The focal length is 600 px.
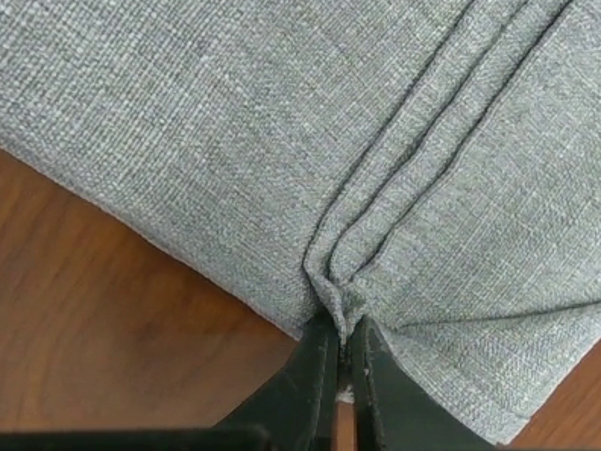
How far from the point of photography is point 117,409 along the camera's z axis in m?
0.144

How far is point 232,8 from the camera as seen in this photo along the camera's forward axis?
11.6 cm

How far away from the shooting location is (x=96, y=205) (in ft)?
0.398

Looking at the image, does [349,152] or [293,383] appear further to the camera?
[349,152]

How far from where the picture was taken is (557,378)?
156 millimetres

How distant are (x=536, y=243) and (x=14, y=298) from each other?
12.0 centimetres

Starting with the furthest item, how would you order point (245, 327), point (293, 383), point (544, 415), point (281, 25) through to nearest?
1. point (544, 415)
2. point (245, 327)
3. point (281, 25)
4. point (293, 383)

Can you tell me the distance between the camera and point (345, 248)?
0.445ft

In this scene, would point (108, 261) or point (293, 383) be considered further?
point (108, 261)

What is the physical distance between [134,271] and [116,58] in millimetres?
45

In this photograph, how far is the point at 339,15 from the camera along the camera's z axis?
0.121m

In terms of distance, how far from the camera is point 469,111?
0.133 m

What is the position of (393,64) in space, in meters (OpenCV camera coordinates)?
(0.020, -0.034, 0.127)

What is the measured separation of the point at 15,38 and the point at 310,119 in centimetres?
5.5

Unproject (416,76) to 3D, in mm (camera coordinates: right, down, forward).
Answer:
(25, -32, 129)

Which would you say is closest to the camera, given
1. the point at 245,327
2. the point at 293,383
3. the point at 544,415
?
the point at 293,383

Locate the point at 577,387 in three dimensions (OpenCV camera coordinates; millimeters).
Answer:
(89, 52, 183)

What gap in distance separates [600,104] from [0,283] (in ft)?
0.458

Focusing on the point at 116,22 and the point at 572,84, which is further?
the point at 572,84

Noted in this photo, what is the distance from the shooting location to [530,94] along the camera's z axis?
0.134 m

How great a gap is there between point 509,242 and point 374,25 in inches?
2.39

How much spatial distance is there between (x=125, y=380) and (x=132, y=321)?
1.6 cm

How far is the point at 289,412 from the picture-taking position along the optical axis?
0.278 feet
